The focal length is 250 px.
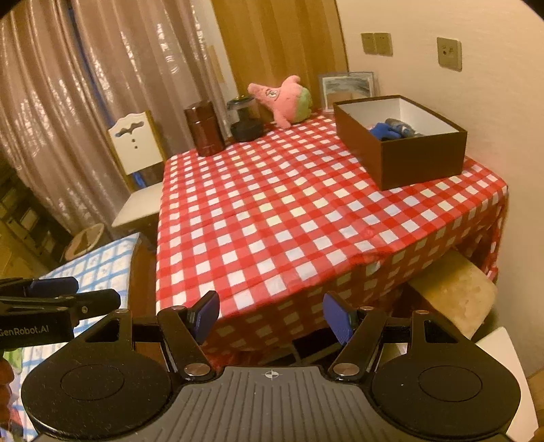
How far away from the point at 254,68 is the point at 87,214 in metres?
1.82

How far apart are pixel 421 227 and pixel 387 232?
0.07 metres

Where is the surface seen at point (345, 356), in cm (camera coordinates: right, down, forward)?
(2.1, 3.3, 6.2)

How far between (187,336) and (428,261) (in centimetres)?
56.0

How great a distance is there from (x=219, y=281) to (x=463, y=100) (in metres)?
0.76

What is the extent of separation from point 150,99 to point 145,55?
32.8 cm

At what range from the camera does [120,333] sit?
6.7 cm

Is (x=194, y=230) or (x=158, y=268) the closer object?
(x=158, y=268)

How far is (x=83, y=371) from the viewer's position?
0.149 ft

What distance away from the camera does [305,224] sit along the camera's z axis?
1.622 feet

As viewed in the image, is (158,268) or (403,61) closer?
(158,268)

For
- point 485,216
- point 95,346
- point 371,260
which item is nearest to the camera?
point 95,346

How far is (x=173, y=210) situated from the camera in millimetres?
646

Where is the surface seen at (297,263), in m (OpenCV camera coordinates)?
(0.045, 0.047, 0.423)

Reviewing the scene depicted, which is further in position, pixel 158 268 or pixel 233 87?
pixel 233 87

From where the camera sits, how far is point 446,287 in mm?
505

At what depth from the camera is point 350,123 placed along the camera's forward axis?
58.4cm

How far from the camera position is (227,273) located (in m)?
0.44

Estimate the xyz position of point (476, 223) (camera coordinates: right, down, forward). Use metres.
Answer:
(0.475, -0.026, 0.446)

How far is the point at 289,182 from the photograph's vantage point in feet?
2.05

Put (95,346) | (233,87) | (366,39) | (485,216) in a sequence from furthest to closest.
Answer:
(233,87)
(366,39)
(485,216)
(95,346)

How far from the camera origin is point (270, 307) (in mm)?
395

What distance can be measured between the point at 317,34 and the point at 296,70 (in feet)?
0.64
